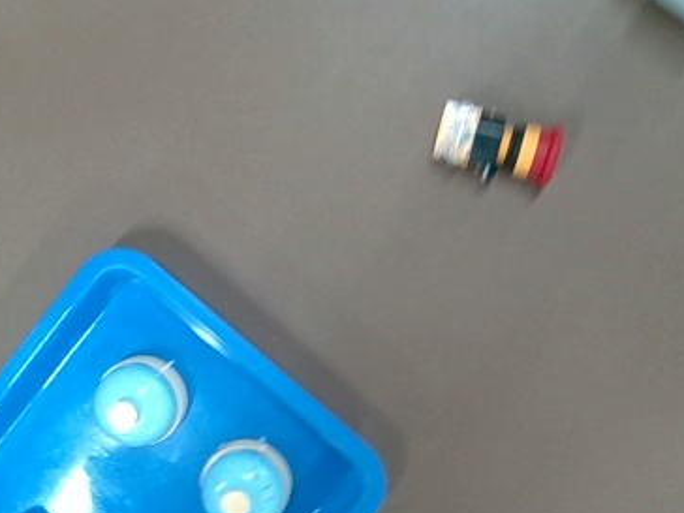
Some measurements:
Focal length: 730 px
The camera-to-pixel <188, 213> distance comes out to 0.51 metres.
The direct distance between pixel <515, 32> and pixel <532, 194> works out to 0.10 metres.
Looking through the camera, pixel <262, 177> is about 0.50 metres away.
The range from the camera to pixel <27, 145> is 0.52 metres.
